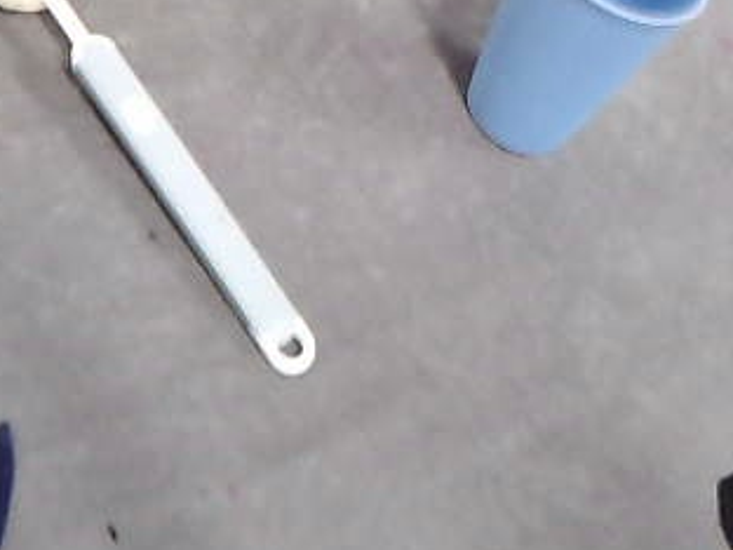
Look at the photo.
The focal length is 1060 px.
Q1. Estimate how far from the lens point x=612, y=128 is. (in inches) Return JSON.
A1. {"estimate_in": 21.8}

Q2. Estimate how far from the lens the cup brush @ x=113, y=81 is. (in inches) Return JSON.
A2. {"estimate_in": 17.3}

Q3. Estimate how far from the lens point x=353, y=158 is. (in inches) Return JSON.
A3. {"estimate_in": 19.2}

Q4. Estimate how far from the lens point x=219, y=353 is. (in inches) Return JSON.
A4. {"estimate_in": 16.2}

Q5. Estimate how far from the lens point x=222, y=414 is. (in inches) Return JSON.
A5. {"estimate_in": 15.7}

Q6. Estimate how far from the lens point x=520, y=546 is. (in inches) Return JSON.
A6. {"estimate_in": 16.1}

